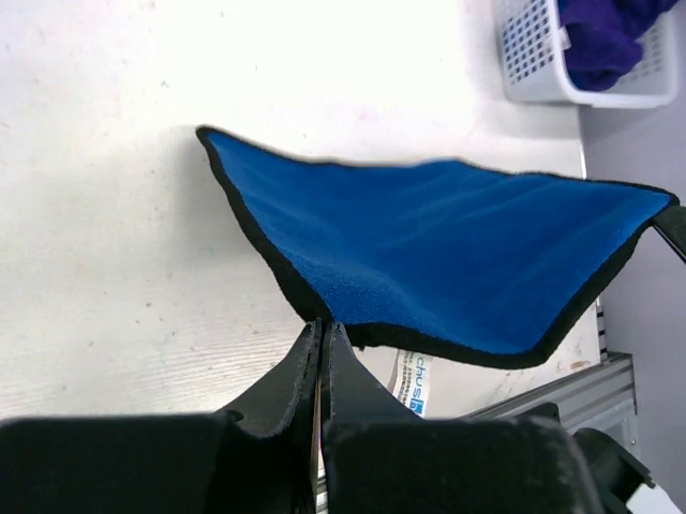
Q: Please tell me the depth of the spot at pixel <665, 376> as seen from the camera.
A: It's 63.0 centimetres away.
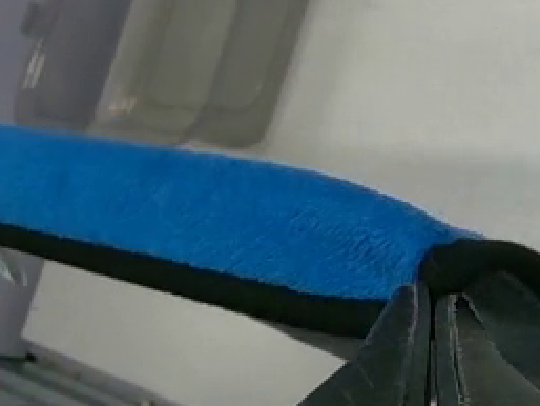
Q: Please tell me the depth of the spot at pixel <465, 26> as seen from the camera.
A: It's 59.0 centimetres away.
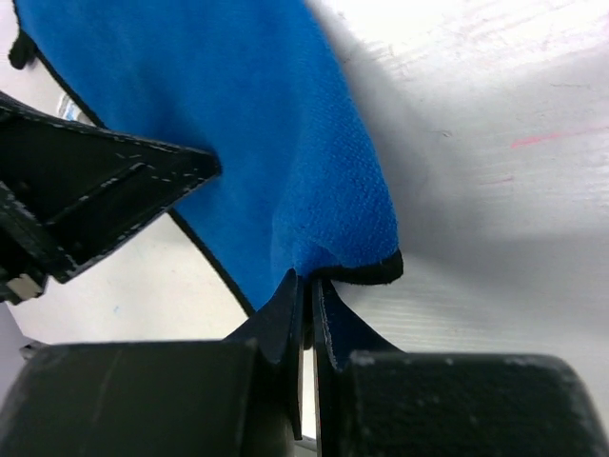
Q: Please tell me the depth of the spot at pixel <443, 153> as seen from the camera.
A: It's 13.2 centimetres away.
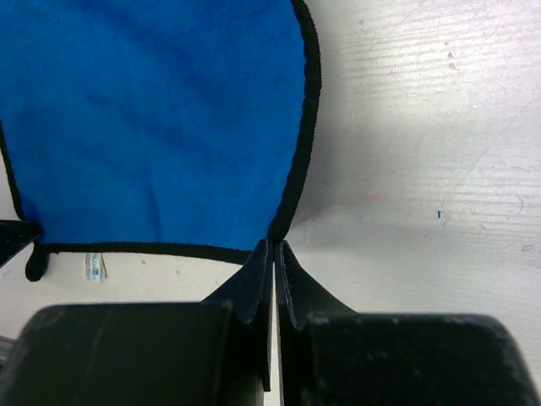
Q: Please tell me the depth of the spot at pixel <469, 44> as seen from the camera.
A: It's 14.8 centimetres away.
